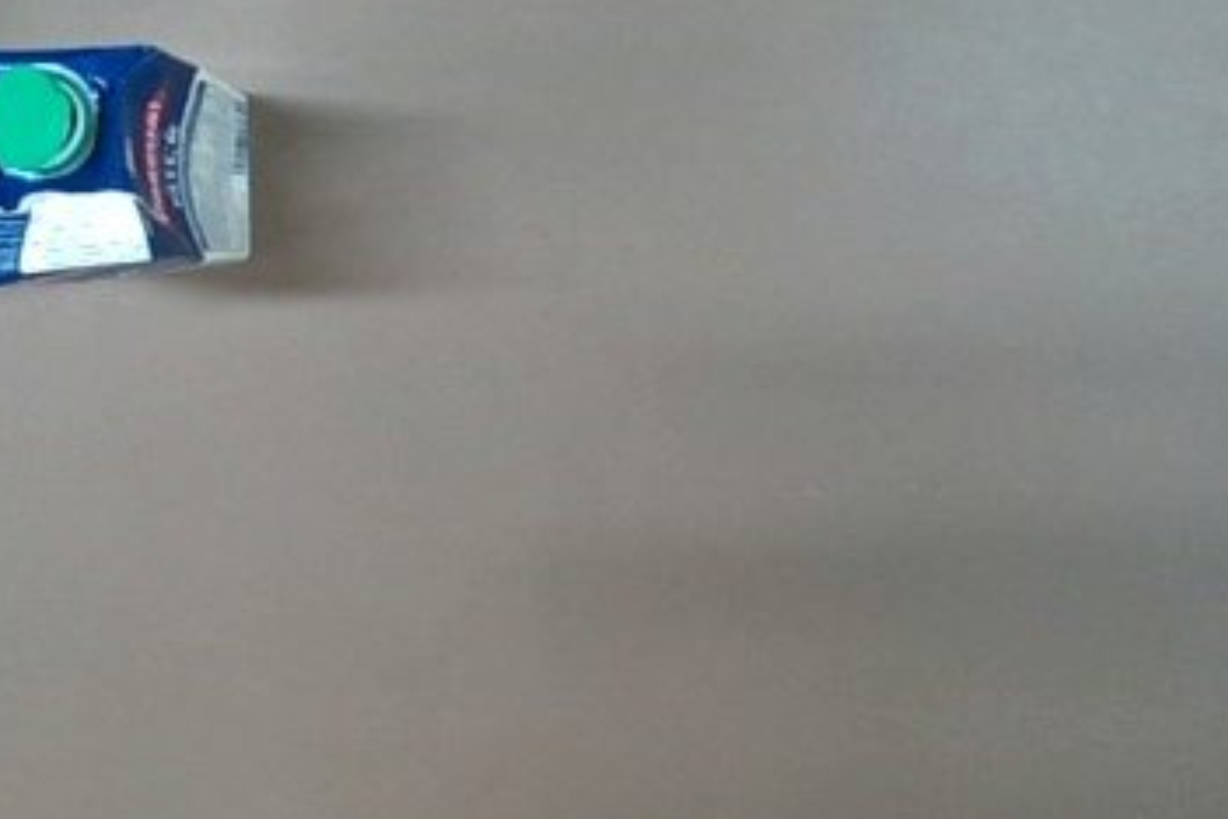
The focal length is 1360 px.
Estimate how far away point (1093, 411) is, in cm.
61.1
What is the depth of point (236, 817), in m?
0.655
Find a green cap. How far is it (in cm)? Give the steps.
Location: (40, 106)
Edge pixels: (38, 64), (38, 173)
Span in the image = 173 - 64 = 109 px
Real span ~ 3.1 cm
Distance = focal length * real span / span in the image = 1360 * 3.1 / 109 = 38.7 cm
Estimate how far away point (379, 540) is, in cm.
62.6
